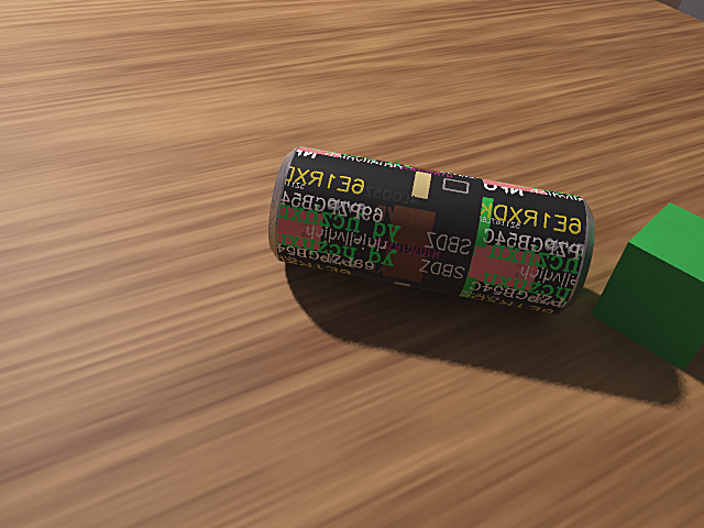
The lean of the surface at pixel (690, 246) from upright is 90 deg.
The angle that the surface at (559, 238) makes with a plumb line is 52 deg.
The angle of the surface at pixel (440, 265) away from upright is 6 deg.
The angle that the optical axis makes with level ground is 42 deg.
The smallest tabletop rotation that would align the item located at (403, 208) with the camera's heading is 84 deg.
